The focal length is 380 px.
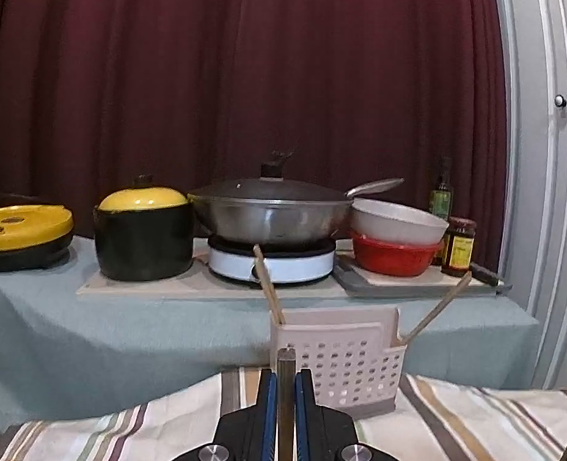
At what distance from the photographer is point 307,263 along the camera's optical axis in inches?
26.78

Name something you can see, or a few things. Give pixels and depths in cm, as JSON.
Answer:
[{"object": "striped cloth", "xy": [470, 432], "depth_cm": 43.3}]

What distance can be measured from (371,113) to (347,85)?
11.1cm

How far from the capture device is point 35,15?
34.39 inches

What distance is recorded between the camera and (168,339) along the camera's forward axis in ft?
1.912

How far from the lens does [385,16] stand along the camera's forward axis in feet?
3.448

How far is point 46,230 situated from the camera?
0.665 metres

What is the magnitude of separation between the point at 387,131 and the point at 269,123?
0.366m

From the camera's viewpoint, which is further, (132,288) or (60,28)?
(60,28)

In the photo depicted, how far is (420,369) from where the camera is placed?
0.634 meters

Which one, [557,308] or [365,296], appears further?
[557,308]

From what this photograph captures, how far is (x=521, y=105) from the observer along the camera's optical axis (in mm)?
1006

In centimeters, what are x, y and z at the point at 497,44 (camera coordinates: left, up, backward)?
(-65.1, 60.7, -93.4)

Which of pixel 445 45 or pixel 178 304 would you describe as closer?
pixel 178 304

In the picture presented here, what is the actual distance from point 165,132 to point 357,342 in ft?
2.822

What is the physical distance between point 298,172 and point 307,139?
102 millimetres

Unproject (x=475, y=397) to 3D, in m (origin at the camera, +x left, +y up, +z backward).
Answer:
(-0.327, -0.271, -0.530)

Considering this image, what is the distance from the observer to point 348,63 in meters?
1.071
